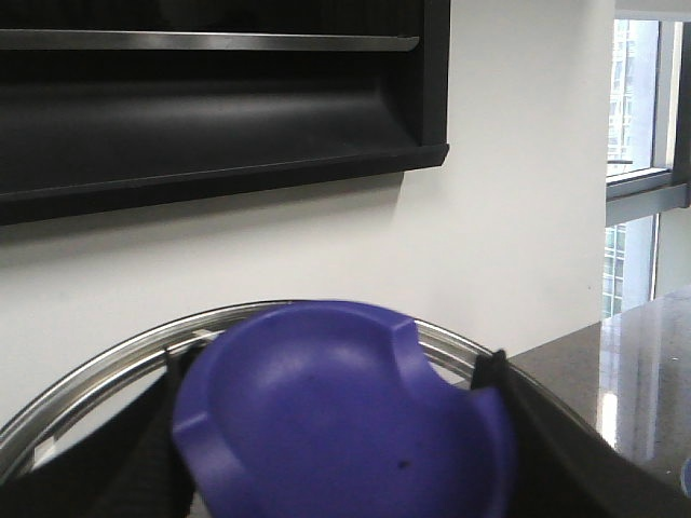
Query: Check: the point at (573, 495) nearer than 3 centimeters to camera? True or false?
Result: False
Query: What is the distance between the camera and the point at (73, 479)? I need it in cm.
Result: 6.7
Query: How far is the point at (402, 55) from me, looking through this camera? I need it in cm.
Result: 53.1
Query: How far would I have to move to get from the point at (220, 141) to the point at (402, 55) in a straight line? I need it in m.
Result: 0.204
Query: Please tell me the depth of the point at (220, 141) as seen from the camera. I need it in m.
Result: 0.460
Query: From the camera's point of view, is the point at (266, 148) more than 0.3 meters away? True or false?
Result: True
